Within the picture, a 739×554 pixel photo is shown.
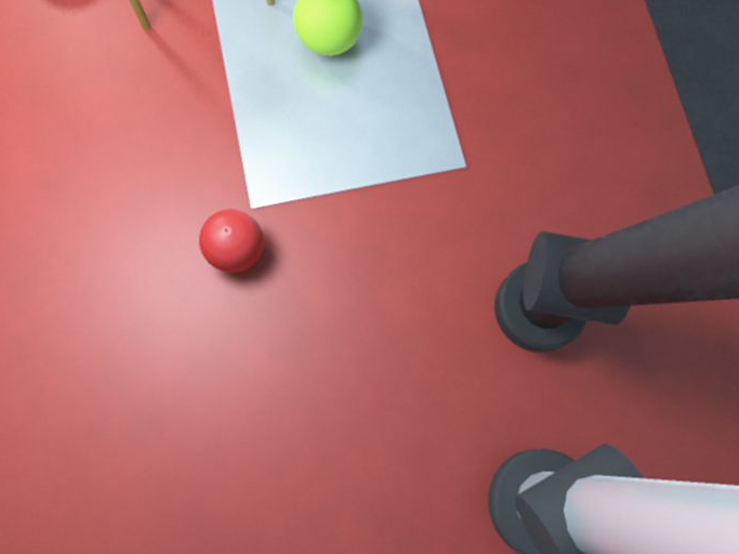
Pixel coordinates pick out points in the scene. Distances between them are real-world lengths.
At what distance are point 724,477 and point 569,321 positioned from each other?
234 mm

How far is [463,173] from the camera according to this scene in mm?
773

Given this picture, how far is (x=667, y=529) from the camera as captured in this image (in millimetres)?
343

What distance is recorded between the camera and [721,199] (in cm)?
31.4

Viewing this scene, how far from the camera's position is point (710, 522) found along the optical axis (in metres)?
0.31

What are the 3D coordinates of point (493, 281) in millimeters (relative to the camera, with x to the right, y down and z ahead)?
(142, 5, 739)

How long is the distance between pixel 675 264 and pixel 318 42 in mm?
537

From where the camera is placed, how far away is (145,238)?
739mm

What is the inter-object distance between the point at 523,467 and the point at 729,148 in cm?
125.1

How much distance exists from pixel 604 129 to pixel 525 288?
0.29 metres

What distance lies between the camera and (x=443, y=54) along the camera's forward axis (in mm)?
816

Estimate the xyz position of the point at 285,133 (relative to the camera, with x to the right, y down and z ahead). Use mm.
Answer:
(-100, -171, 776)

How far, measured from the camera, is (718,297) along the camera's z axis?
0.34m

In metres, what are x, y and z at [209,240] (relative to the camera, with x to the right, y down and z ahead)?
(-0.166, -0.038, 0.680)

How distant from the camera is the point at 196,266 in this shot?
73.2cm

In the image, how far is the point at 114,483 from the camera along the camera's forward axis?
0.67 m
